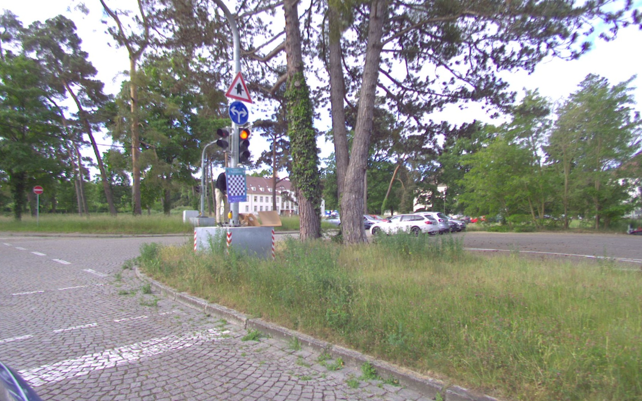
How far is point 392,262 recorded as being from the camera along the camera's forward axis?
800cm

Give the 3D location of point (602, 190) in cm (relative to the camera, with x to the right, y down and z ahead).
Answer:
(1859, -64, 2495)

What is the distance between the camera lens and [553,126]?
1045 inches

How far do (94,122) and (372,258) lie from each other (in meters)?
31.9

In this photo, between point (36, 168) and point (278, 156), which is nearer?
point (36, 168)

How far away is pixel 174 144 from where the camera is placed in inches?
1357

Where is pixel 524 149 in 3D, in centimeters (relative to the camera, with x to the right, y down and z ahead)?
(1451, -358, 2674)

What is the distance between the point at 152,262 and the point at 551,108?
12562 mm

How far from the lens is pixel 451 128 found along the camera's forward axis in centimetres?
1553

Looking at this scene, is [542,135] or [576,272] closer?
[576,272]

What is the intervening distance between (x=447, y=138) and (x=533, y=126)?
46.1 feet

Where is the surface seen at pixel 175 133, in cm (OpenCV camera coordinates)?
(-1421, -633, 3537)

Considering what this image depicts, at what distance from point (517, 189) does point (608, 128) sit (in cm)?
795

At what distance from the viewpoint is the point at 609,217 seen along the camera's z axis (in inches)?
991

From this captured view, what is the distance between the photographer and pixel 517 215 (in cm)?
2584

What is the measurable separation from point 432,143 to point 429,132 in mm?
685

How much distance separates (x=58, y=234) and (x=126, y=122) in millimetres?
9094

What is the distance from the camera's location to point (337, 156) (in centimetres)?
1215

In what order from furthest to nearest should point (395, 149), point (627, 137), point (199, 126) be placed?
point (199, 126) → point (627, 137) → point (395, 149)

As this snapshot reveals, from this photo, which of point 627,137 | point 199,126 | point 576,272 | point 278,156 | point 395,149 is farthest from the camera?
point 278,156

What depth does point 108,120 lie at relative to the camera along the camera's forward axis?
32.4m

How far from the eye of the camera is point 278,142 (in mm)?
43153
